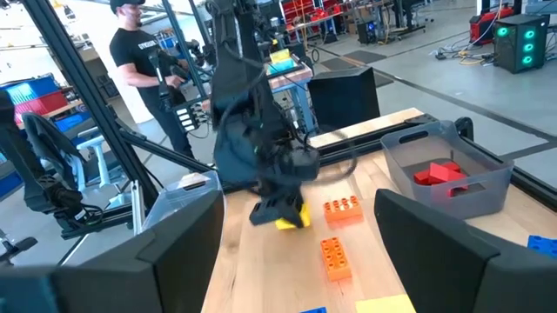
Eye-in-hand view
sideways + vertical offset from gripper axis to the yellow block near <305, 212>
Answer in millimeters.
The gripper should go 40 mm to the right and 228 mm down.
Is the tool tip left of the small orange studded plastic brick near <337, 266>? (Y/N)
Y
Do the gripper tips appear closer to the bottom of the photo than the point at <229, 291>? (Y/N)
N.
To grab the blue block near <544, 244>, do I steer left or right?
right
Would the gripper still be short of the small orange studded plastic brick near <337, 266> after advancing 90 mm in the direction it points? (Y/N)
Y
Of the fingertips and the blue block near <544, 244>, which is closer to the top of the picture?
The fingertips are nearer the top of the picture than the blue block near <544, 244>.
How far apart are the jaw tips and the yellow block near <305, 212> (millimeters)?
Looks like 423 mm.
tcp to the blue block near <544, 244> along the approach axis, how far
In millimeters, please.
It's 180 mm.
